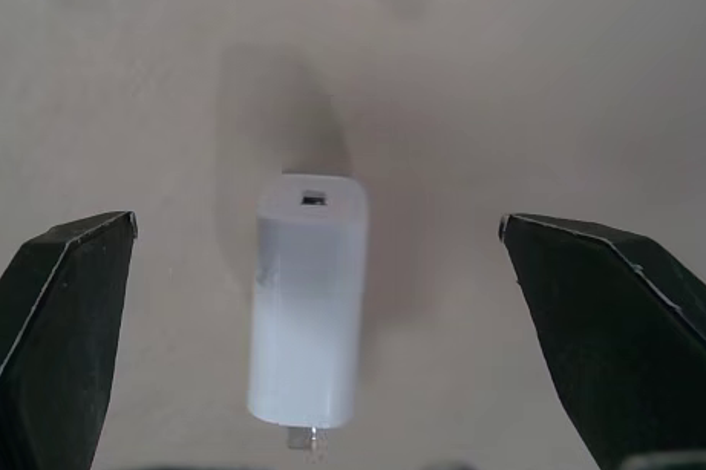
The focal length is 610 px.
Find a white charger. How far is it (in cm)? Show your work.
Position in the image: (311, 215)
Opposite edges: (254, 309), (361, 315)
Apparent span = sqrt((361 - 254)^2 + (315 - 309)^2) = 107 px
Physical span ≈ 2.3 cm
Depth = focal length * physical span / apparent span = 610 * 2.3 / 107 = 13.1 cm
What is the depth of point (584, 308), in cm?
8.1
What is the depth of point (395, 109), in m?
0.148
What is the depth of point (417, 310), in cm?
14.7
